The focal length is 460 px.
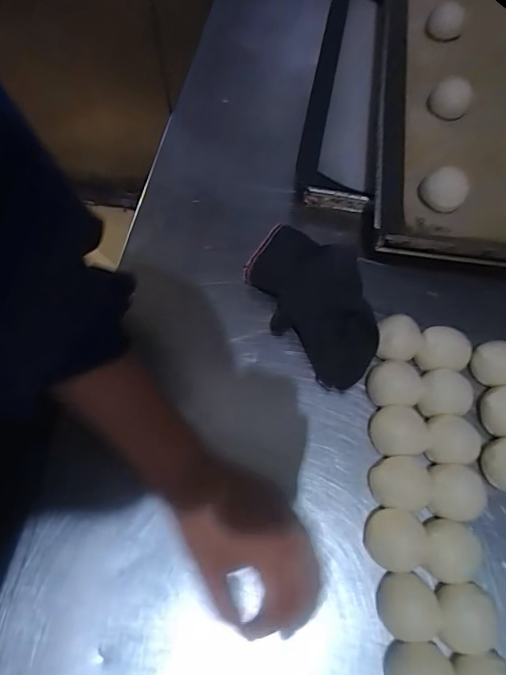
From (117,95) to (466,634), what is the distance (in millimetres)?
1244

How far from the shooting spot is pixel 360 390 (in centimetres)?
39.2

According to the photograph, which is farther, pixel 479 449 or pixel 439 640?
pixel 479 449

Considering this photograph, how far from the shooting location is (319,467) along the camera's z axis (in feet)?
1.23

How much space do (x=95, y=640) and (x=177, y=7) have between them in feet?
2.79

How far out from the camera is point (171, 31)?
2.713 ft

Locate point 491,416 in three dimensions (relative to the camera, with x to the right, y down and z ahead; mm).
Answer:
(186, 62, 358)

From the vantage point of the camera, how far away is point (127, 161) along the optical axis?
130.2cm

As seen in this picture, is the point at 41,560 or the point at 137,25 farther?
the point at 137,25

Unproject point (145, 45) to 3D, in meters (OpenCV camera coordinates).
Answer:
(-0.212, -0.575, 0.905)

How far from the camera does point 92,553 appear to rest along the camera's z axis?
350mm

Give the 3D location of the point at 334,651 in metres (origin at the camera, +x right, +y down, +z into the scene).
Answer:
(0.058, 0.223, 0.326)

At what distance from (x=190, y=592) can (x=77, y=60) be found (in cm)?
115.8

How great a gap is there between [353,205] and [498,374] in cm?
20.6

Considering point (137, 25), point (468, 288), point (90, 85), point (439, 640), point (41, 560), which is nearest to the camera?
point (439, 640)

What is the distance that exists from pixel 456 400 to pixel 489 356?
48 millimetres

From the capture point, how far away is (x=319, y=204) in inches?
18.53

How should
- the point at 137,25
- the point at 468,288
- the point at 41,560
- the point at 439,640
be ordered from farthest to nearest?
the point at 137,25, the point at 468,288, the point at 41,560, the point at 439,640

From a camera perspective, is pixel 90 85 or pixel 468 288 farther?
pixel 90 85

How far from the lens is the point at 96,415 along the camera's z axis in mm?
326

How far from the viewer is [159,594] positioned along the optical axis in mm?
341

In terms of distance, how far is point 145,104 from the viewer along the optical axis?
109.3 centimetres

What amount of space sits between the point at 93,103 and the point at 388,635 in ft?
4.23
